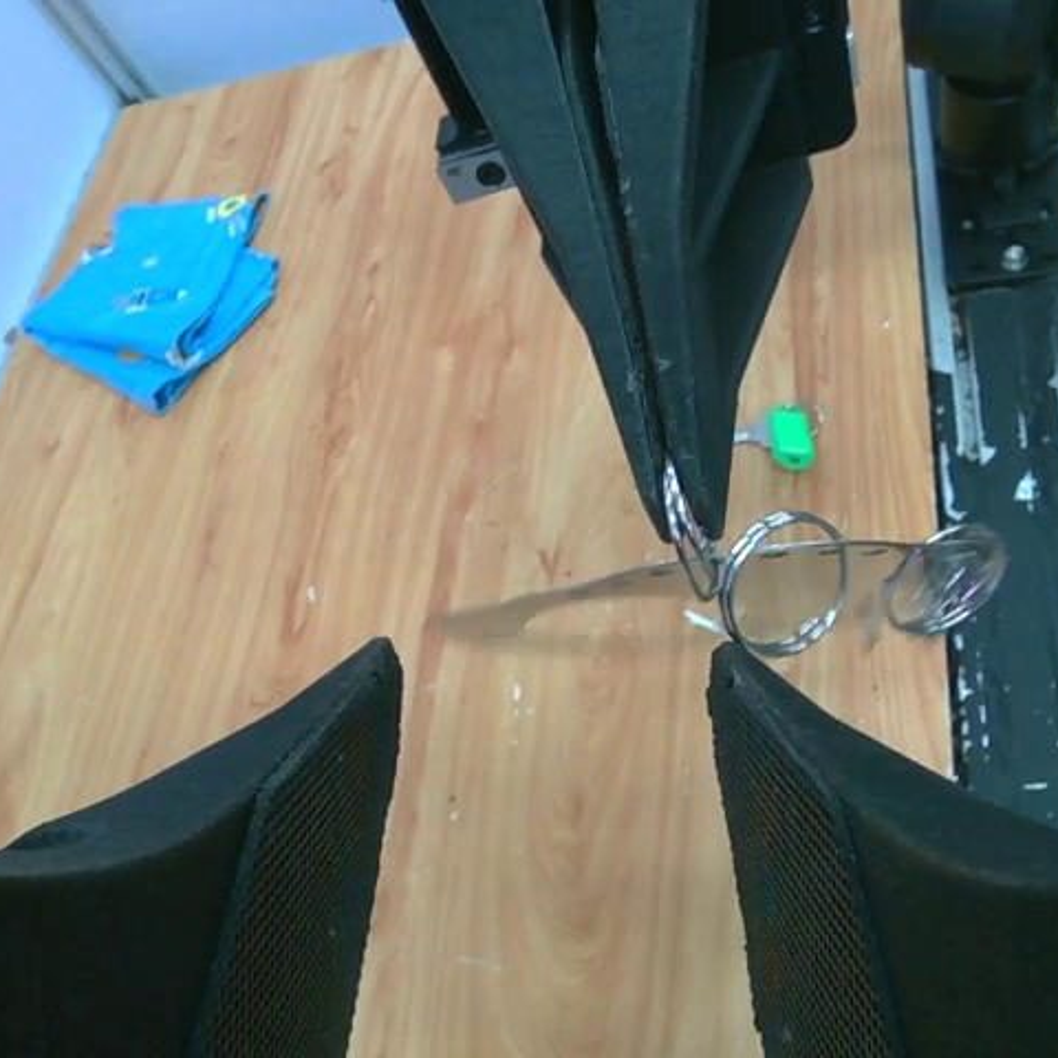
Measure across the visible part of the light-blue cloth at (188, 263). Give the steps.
Physical size ≈ 18.7 cm
Opposite edges: (91, 373), (248, 196)
Size in pixels = √((248 - 91)² + (373 - 196)²) = 237 px
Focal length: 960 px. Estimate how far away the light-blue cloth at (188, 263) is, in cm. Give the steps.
Distance = focal length × physical size / size in pixels = 960 × 18.7 / 237 = 75.7 cm
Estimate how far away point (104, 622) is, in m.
0.616
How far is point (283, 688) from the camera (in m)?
0.549
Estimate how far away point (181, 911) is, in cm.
6.3
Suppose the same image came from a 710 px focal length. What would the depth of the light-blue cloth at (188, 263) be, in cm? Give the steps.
Distance = focal length × physical size / size in pixels = 710 × 18.7 / 237 = 56.0 cm
